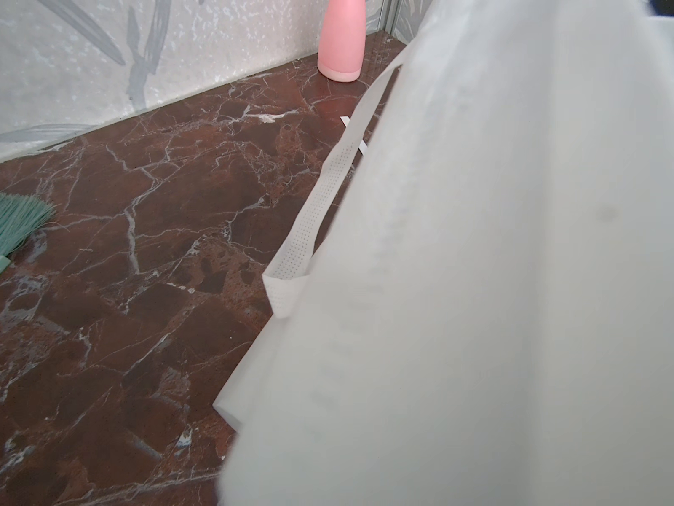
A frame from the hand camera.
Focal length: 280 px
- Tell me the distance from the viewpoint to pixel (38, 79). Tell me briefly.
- 348 millimeters, roughly.
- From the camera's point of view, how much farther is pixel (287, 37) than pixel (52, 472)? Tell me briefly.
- My estimate is 342 millimeters.
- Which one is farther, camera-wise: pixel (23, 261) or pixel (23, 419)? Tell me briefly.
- Pixel (23, 261), I'd say.
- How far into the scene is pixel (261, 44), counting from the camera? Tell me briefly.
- Depth: 522 millimeters.
